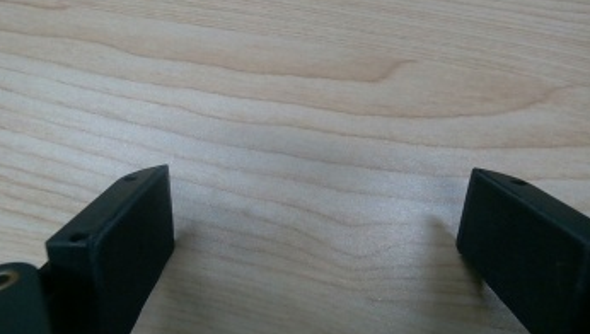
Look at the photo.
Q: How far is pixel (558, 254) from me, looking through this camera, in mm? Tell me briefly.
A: From where the picture was taken, pixel (558, 254) is about 66 mm away.
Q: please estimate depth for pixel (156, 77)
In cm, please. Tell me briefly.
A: The camera is separated from pixel (156, 77) by 13.1 cm.
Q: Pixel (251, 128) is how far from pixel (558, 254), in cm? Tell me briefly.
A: Taking depth into account, pixel (558, 254) and pixel (251, 128) are 8.7 cm apart.
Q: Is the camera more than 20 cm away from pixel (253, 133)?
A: no
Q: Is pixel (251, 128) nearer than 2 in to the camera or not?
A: no
